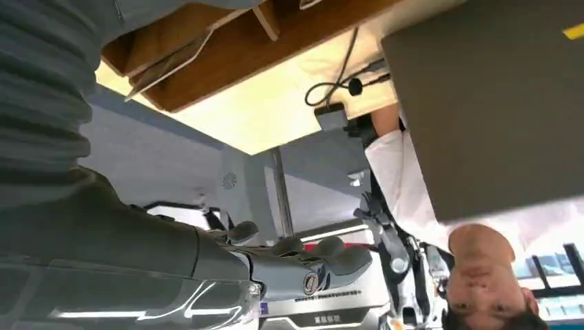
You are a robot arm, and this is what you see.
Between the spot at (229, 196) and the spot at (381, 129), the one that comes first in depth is the spot at (381, 129).
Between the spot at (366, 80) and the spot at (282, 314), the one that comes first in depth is the spot at (366, 80).
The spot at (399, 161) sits 98 cm from the camera.
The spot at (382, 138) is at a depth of 100 cm.
